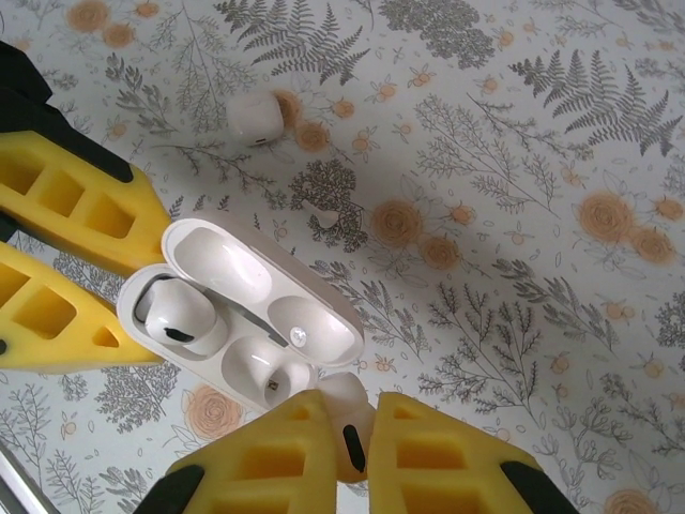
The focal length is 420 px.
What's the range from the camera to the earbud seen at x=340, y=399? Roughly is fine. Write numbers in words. Eighty-eight millimetres
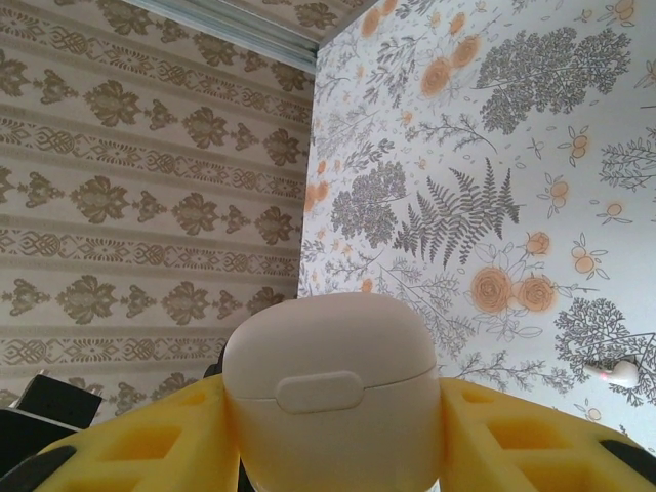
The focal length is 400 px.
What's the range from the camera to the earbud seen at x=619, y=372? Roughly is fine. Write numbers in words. Two hundred fifty-four millimetres
